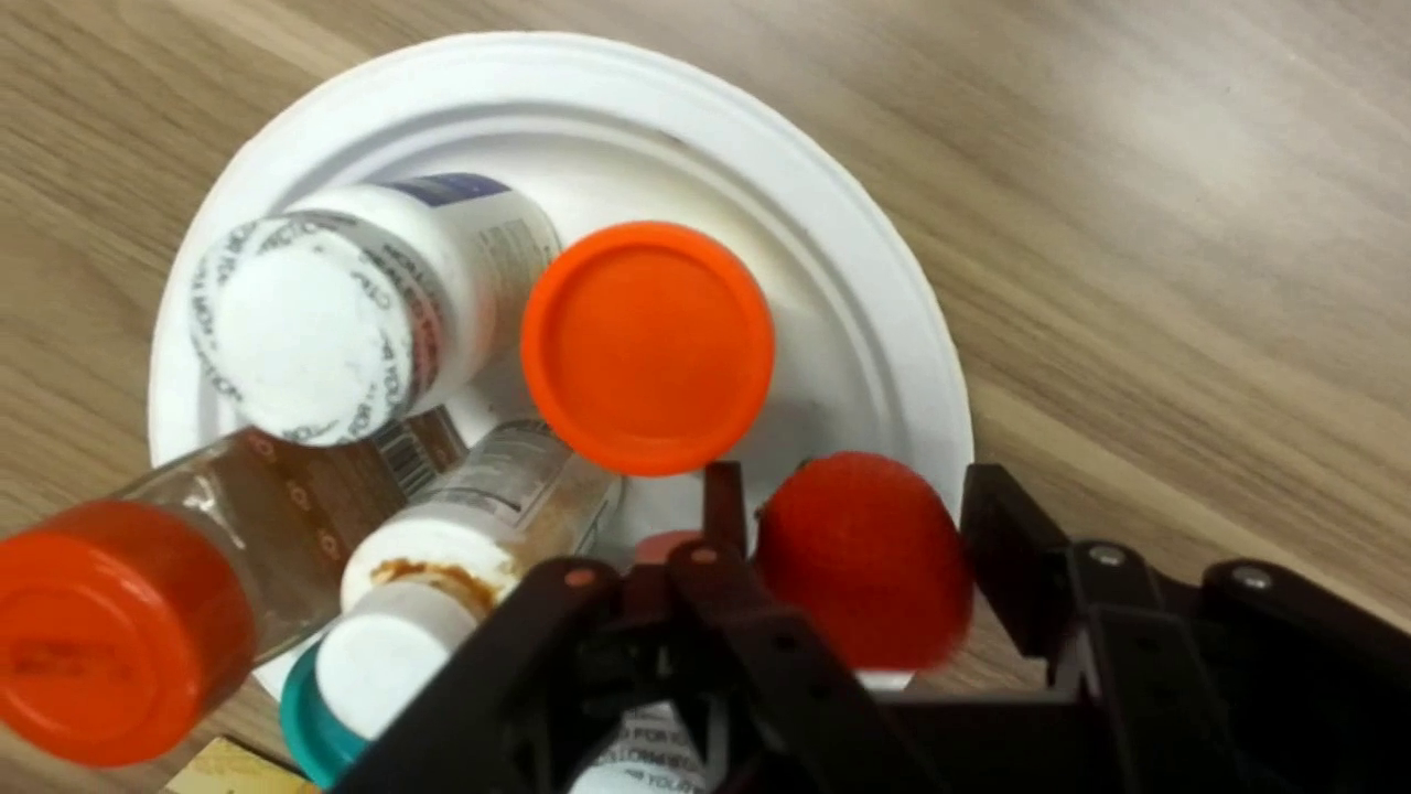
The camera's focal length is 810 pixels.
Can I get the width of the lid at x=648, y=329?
1.9 in
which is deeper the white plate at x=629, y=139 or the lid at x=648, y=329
The white plate
